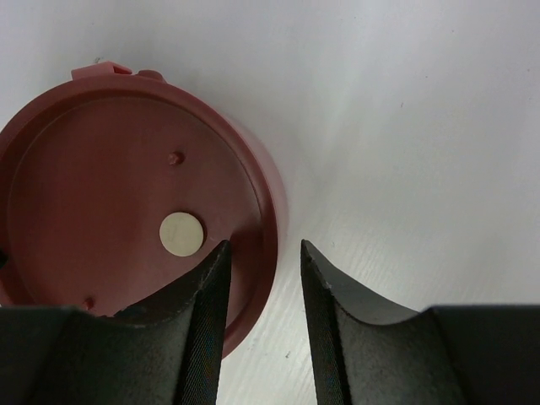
To grasp the red lid located at 110,153, the jaws have to slide left.
The estimated depth of the red lid located at 110,153 from the camera is 152 mm.
